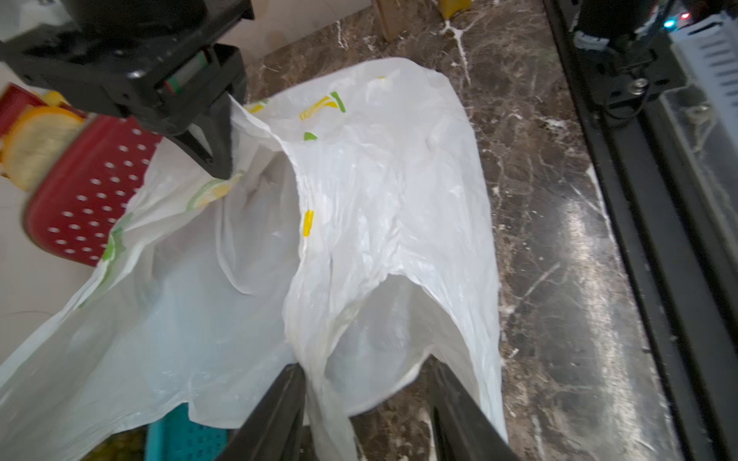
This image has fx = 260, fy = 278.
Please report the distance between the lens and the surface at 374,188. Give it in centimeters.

13.2

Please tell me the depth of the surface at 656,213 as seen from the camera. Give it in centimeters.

22.2

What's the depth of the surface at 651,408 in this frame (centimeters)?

18.6

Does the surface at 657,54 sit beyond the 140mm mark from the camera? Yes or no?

Yes

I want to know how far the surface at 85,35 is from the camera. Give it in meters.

0.113

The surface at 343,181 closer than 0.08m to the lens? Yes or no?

No

